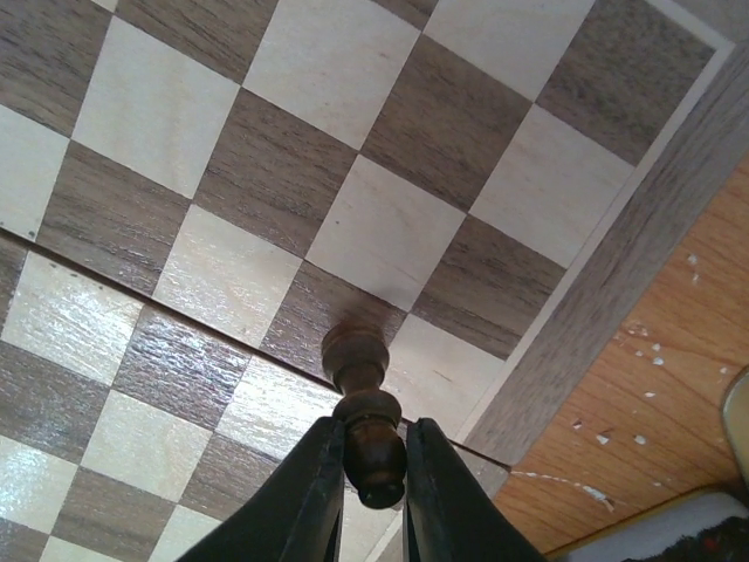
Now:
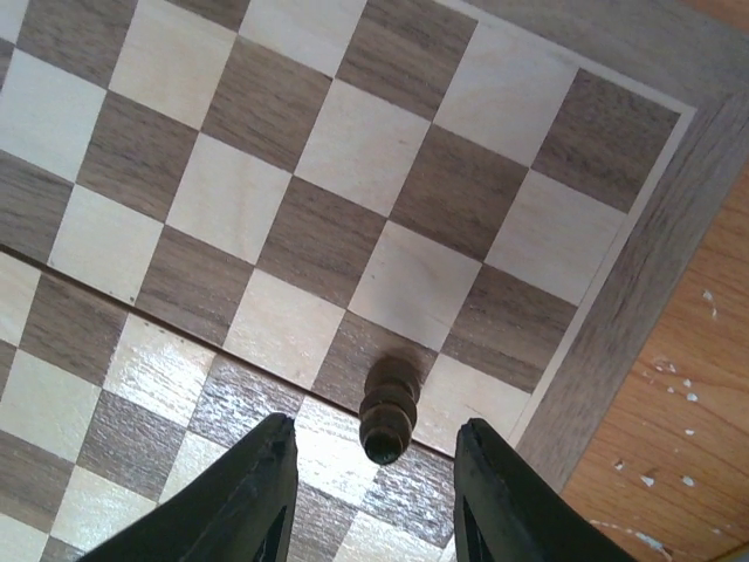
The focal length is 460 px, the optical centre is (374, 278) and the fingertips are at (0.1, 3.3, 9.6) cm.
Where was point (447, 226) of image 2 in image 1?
[430, 167]
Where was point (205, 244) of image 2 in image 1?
[126, 169]
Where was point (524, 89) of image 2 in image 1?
out of view
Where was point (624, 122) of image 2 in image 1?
[650, 54]
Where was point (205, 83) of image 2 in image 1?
out of view
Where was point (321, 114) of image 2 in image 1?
[280, 6]
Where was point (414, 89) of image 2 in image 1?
out of view
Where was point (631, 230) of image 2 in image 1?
[637, 186]
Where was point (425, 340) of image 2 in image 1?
[394, 298]
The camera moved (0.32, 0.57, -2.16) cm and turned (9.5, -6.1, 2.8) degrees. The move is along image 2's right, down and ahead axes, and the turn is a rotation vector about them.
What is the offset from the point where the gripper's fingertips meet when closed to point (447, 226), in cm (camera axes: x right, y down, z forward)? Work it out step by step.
In image 1: (430, 167)
Lens distortion: small
Corrected for the turn = (430, 167) rotated by (-9.5, 6.1, -2.8) degrees = (475, 240)
Disparity in x = 475 − 447 = 28 px
Pixels from centre = 475 − 374 = 101 px
Depth = (focal length × move right − pixels from centre × move ahead) / disparity = (460 × 0.32 − 101 × (-2.16)) / 28 = (147.2 − (-218.16)) / 28 = 365.36 / 28 = 13.0 cm
Right of the camera = (x − centre x) × depth / focal length = (447 − 374) × 13.0 / 460 = 2.1 cm
Down from the camera = (y − centre y) × depth / focal length = (226 − 278) × 13.0 / 460 = -1.5 cm
From the fingertips = (right, down, depth) − fingertips = (2.1, -1.5, 13.0) − (0.1, 3.3, 9.6) = (2.0, -4.8, 3.4) cm
Between the fingers? no
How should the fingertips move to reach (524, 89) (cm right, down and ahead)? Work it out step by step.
In image 1: out of view, so can't triangulate
Estimated depth ≈ 12.7 cm
Right of the camera = (x − centre x) × depth / focal length = (524 − 374) × 12.7 / 460 = 4.1 cm
Down from the camera = (y − centre y) × depth / focal length = (89 − 278) × 12.7 / 460 = -5.2 cm
From the fingertips = (right, down, depth) − fingertips = (4.1, -5.2, 12.7) − (0.1, 3.3, 9.6) = (4.0, -8.5, 3.1) cm
Between the fingers? no
